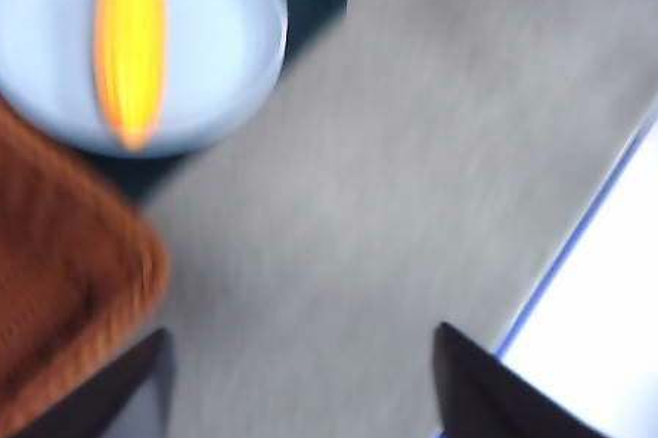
- Is the gap between the fingertips and the basket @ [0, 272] smaller than 0.2 meters? Reply YES or NO.
- NO
